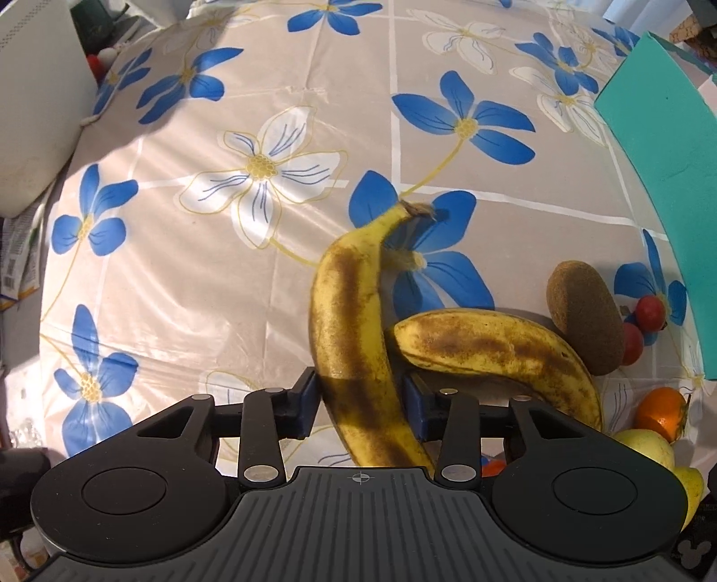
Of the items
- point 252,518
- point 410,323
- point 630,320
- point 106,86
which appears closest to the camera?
point 252,518

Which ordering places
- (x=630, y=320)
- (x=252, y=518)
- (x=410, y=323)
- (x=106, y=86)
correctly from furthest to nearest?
(x=106, y=86), (x=630, y=320), (x=410, y=323), (x=252, y=518)

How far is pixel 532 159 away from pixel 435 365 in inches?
6.66

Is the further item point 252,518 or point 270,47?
point 270,47

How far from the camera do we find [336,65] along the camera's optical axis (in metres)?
0.226

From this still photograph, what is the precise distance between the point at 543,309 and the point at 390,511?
0.560 feet

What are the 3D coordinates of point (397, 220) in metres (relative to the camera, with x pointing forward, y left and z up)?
(0.176, -0.020, 0.040)

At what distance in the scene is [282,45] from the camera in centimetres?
23.3

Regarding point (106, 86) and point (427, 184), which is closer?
point (427, 184)

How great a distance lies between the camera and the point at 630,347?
0.157 metres

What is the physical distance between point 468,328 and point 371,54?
0.777 feet

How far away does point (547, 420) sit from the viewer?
0.263ft

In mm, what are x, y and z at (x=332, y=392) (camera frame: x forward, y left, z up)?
(143, 12, -43)

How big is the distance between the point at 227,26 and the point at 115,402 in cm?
35.9

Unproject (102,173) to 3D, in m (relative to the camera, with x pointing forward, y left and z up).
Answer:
(0.203, 0.211, 0.101)

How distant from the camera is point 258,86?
219mm

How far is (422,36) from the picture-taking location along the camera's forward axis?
239mm

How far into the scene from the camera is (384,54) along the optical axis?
0.230 m

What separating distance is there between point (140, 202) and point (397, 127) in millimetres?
189

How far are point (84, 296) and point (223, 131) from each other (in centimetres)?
15.6

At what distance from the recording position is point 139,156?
20.5 centimetres

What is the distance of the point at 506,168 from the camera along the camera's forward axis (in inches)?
8.04

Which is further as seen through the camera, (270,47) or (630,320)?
(270,47)
